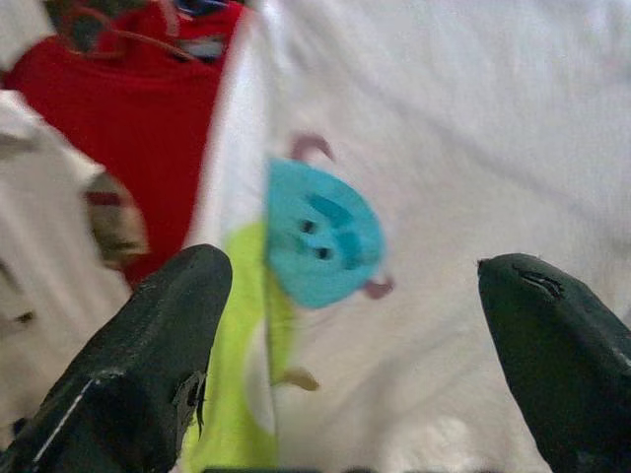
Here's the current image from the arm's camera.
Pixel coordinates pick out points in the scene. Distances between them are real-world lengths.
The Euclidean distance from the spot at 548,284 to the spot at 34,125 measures 57.4 centimeters.
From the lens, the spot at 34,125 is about 47.6 centimeters away.
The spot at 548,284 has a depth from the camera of 7.8 centimeters.
